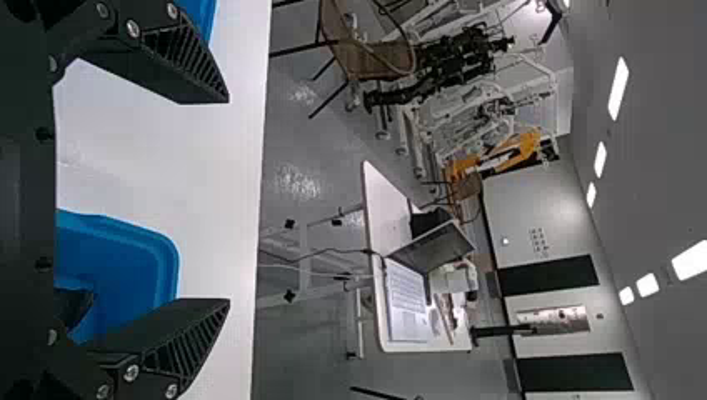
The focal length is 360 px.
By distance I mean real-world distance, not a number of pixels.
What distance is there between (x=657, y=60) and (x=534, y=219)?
14.734 ft

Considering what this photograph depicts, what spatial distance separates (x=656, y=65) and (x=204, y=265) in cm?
492.0

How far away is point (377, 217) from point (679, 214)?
15.253ft

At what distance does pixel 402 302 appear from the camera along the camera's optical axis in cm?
114.6

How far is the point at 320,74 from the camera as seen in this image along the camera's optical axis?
266.3 cm

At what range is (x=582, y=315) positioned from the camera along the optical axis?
7334 millimetres

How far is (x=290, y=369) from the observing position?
5.606 ft

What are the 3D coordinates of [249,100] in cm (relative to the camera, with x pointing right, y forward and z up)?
(-18.3, 60.4, 16.4)

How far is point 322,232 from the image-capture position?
7.587 ft

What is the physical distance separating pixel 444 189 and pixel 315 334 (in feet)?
13.488

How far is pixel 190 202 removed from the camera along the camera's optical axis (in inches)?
17.78

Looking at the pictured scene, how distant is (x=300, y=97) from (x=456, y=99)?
11.648 ft

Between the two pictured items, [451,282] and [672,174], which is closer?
[451,282]

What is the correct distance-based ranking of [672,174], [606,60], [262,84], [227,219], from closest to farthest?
[227,219]
[262,84]
[672,174]
[606,60]

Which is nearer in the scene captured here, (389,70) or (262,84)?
(262,84)

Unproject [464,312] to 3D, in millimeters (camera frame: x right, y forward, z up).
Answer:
(555, 1896, -599)

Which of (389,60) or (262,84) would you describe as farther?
(389,60)

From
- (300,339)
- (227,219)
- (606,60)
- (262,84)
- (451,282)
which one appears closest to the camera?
(227,219)

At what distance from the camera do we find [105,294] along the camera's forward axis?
0.327 m

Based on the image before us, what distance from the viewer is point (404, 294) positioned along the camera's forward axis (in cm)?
117.5

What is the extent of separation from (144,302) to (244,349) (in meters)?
0.197

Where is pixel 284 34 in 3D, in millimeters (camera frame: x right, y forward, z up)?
(-506, 2458, 1123)

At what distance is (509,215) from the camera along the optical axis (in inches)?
313.79
